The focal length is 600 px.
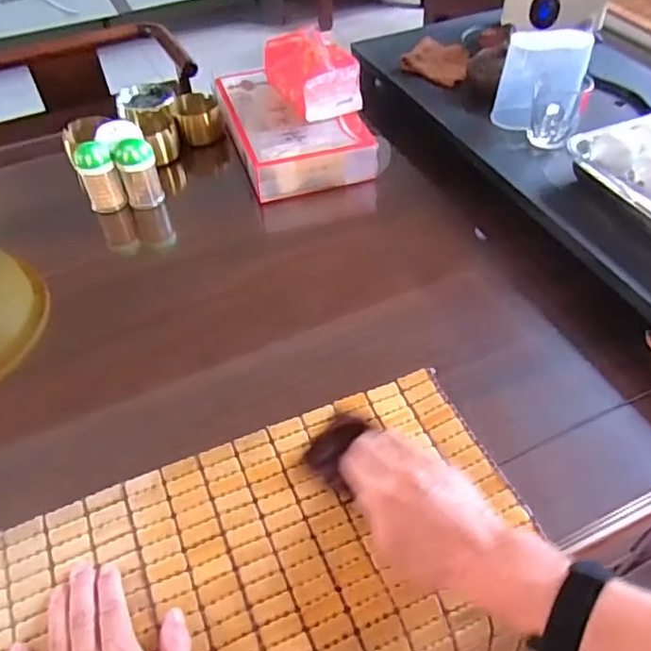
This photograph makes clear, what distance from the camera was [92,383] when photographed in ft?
2.14

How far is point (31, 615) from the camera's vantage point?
469mm

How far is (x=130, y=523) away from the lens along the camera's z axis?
0.51 meters

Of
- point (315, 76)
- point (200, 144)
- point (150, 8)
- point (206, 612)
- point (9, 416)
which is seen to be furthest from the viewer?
point (150, 8)

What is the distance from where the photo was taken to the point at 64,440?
0.60 m

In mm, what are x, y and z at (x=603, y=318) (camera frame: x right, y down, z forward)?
(325, -8, 698)

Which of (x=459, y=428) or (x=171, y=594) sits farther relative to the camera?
(x=459, y=428)

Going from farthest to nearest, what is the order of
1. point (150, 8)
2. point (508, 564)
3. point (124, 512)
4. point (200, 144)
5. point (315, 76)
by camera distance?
1. point (150, 8)
2. point (200, 144)
3. point (315, 76)
4. point (124, 512)
5. point (508, 564)

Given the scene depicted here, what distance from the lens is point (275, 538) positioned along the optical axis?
0.50m

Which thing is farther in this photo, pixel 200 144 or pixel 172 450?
pixel 200 144

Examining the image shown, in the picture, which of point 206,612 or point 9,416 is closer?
point 206,612

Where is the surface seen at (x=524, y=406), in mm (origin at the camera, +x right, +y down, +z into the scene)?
(198, 80, 594)

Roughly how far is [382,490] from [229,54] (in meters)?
2.29

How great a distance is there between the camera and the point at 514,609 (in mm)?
372

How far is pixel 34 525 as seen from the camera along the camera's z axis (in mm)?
521

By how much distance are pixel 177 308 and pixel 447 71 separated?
0.54 m

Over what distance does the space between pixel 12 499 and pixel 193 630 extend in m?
0.24

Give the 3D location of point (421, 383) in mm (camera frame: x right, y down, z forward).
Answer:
(95, 57, 592)

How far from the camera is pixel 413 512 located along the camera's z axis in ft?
1.42

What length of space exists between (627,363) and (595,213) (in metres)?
0.18

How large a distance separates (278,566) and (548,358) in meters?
0.34

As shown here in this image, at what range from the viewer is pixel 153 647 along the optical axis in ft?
1.45

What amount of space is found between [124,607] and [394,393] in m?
0.30
